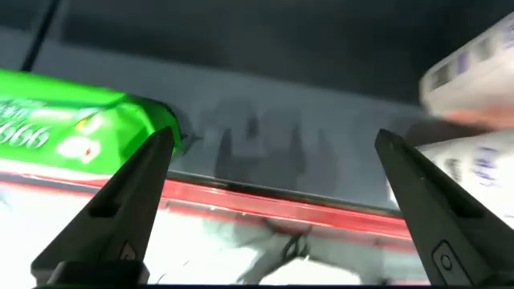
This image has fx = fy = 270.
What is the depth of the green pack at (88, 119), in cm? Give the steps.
True size ~ 6.3 cm
Endpoints: (80, 171), (94, 87)
Size in the image = sqrt((94 - 80)**2 + (171 - 87)**2) = 85 px
Depth = focal length * true size / size in the image = 270 * 6.3 / 85 = 20.0 cm
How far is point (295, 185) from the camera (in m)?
0.290
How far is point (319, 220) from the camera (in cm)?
29.5
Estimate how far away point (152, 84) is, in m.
0.308
